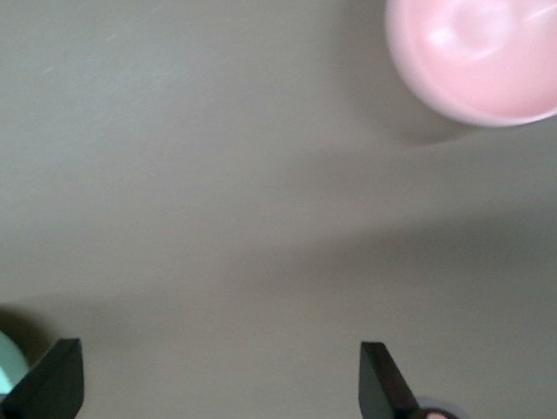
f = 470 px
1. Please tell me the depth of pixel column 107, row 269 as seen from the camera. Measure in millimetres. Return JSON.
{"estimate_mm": 384}
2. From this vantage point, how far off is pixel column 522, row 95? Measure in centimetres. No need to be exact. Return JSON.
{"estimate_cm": 31}
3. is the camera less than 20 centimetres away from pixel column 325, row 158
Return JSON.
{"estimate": false}
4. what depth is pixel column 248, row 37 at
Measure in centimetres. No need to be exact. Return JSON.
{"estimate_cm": 34}
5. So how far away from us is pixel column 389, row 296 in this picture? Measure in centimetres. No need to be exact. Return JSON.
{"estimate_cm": 37}
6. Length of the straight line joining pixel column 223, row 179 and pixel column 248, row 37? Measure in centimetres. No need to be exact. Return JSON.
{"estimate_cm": 11}
